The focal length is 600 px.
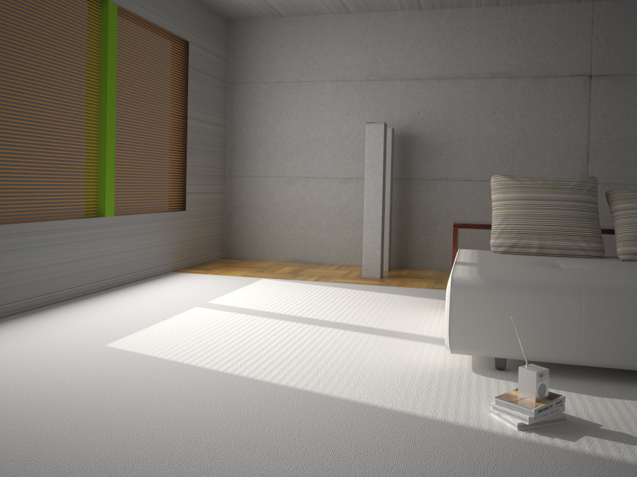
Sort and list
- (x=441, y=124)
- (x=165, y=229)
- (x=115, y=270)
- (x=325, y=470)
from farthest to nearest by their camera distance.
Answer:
(x=441, y=124), (x=165, y=229), (x=115, y=270), (x=325, y=470)

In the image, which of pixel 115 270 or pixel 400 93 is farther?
pixel 400 93

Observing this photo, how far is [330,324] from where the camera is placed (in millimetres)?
4327

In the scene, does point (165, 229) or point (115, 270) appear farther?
point (165, 229)

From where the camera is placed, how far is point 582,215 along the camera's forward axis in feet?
14.2

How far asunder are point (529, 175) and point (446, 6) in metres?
2.22

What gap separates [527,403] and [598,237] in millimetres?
2170

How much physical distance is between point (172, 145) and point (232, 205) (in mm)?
1271

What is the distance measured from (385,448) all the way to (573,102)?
5.61m

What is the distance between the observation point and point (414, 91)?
23.4 ft

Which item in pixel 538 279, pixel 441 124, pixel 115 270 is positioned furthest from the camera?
pixel 441 124

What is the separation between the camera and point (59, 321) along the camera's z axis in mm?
4235

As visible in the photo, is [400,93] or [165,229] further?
[400,93]

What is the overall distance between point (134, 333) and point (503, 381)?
7.57 ft

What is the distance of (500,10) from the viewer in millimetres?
6794

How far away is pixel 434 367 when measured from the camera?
11.0 feet

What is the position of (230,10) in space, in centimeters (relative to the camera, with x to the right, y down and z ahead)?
(-109, -284, 725)

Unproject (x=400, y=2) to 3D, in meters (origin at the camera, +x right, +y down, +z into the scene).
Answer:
(0.95, -2.74, 6.75)

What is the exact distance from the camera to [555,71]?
6.70 m

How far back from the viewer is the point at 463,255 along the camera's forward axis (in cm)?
430

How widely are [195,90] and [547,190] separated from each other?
423 centimetres

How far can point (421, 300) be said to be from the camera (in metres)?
5.32

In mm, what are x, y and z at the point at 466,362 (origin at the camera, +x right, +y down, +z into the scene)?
(849, 708, 3474)
